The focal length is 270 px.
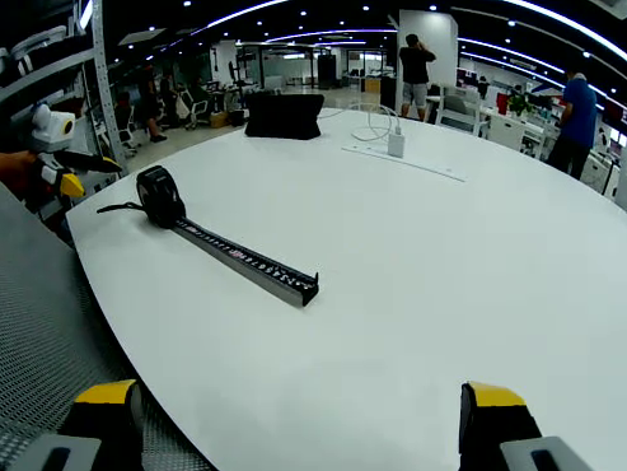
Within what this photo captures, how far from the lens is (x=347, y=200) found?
1.348ft

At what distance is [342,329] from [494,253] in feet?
0.793

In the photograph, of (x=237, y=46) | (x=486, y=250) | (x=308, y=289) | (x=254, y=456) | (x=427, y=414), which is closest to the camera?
(x=254, y=456)

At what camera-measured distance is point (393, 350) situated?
20.1 cm

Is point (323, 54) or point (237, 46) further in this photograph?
point (323, 54)

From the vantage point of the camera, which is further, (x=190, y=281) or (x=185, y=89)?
(x=185, y=89)

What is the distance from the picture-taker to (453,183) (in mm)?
484

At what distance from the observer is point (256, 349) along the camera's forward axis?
203 millimetres

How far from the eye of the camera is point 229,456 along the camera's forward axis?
0.419 ft

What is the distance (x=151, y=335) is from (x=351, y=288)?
20.0cm

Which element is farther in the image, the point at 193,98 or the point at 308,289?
the point at 193,98

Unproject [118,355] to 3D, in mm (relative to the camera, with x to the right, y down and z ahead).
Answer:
(-199, 120, 204)

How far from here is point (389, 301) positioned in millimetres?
246

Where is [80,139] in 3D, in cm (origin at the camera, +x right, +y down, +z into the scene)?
(-111.8, -51.5, 89.6)

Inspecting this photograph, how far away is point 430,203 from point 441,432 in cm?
34.8

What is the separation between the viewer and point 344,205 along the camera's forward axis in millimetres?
399

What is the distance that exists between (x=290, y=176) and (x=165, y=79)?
18.452ft

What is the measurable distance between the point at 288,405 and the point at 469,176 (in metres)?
0.584

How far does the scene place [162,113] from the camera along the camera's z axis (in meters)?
4.388

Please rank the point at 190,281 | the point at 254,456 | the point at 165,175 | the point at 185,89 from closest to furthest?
the point at 254,456, the point at 190,281, the point at 165,175, the point at 185,89

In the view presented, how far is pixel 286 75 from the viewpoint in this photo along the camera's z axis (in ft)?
18.119

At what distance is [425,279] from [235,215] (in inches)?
10.50

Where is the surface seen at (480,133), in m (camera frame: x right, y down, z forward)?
(1.946, -1.227, 2.556)
